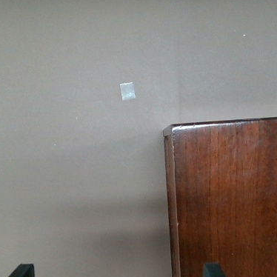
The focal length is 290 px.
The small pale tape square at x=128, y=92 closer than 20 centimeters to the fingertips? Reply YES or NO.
NO
